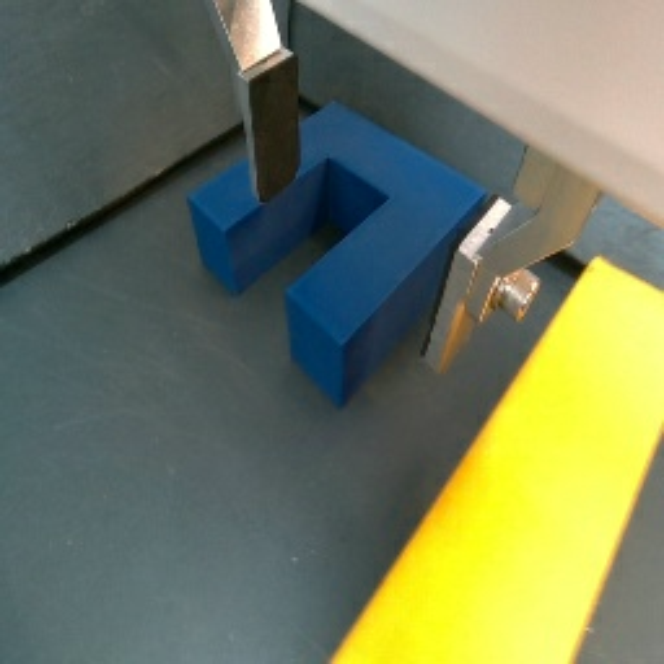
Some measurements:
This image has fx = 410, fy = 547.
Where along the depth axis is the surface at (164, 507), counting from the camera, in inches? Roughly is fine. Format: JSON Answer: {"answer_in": 6}
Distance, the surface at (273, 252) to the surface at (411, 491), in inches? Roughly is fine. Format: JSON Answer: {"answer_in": 4}
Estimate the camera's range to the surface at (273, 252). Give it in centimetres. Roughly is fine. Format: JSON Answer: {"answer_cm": 20}
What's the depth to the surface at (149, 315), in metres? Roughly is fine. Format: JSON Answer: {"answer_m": 0.19}
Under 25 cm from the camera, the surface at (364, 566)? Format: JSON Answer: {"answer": true}
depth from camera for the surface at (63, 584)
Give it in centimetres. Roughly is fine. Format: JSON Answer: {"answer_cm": 13}
